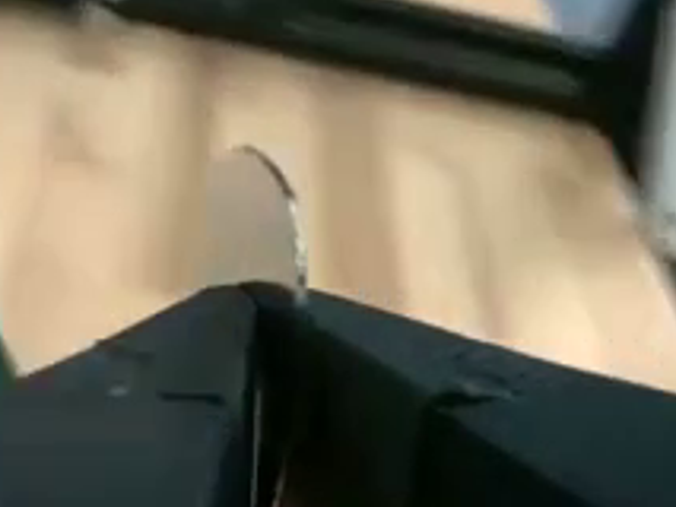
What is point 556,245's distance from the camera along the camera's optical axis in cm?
54.6

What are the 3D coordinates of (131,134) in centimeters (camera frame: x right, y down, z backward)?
(-10.3, -5.9, -50.4)

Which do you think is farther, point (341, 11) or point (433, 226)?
point (341, 11)

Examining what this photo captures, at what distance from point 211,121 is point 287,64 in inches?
3.32

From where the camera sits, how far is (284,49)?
1.978 ft

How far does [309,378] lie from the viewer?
0.09 m

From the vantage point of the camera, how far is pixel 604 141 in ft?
2.10

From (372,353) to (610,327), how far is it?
0.45 metres

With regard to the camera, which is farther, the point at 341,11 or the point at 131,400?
the point at 341,11

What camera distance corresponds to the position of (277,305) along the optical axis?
3.95 inches

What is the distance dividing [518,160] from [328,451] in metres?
0.53

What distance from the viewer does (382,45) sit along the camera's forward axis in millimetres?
615

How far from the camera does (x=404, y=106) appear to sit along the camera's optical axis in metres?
0.60

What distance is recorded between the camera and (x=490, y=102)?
636mm

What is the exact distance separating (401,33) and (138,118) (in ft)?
0.65

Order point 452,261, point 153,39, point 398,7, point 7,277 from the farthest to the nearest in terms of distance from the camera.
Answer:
point 398,7, point 153,39, point 452,261, point 7,277

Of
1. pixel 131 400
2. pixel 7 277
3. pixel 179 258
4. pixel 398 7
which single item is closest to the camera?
pixel 131 400

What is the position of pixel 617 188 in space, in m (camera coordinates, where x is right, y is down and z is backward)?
(0.153, -0.038, -0.607)

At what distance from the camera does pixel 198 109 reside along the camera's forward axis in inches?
21.17

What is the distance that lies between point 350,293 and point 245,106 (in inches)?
5.53

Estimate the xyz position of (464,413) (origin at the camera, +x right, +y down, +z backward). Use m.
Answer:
(0.007, 0.009, -0.064)

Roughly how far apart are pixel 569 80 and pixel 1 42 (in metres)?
0.34

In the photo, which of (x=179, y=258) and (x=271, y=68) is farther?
(x=271, y=68)
